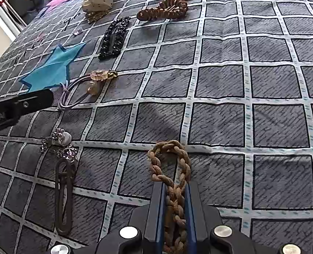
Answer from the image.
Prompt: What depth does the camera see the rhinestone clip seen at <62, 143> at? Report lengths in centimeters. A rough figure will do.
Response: 18 centimeters

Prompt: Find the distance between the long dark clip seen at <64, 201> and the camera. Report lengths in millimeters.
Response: 154 millimeters

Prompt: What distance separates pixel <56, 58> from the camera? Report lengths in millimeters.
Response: 289 millimeters

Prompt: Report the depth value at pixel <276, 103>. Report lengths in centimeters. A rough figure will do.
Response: 14 centimeters

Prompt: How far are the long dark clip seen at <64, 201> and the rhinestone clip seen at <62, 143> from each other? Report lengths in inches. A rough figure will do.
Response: 2 inches

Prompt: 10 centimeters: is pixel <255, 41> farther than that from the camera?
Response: yes

